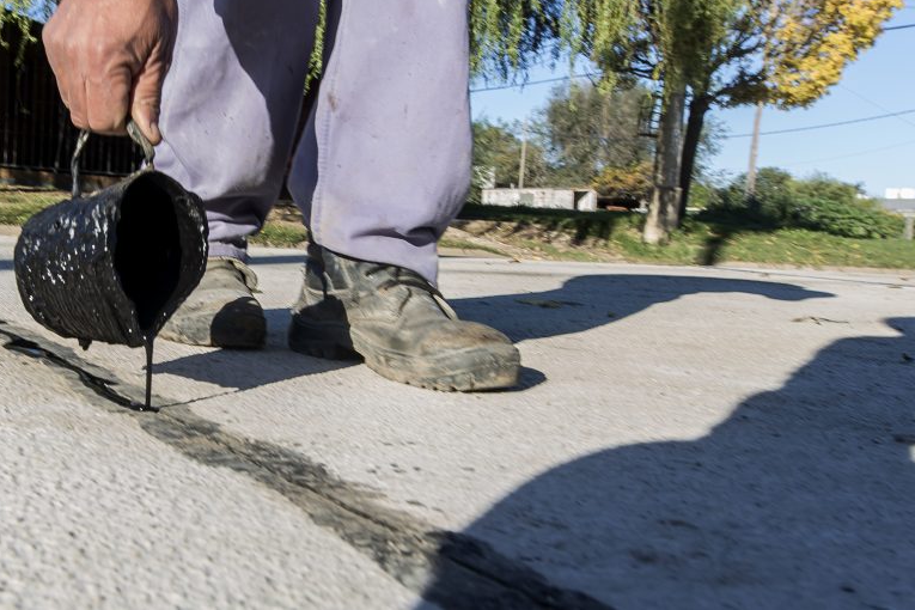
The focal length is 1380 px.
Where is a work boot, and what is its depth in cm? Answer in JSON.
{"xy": [396, 328], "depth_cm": 152.6}
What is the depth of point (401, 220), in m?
1.587
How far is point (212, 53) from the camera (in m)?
1.758
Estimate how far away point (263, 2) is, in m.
1.752
